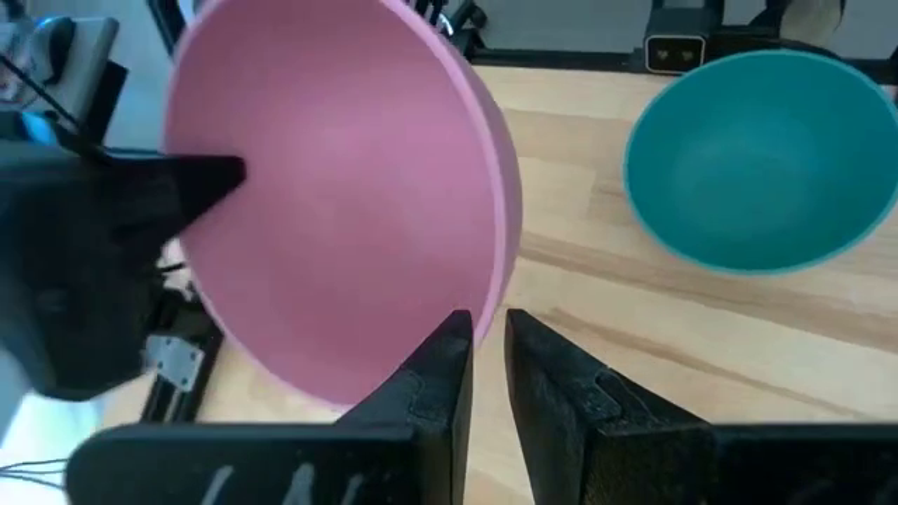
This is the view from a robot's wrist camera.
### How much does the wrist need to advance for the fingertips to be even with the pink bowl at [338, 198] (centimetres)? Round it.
~10 cm

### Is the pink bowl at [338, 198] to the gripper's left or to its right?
Left

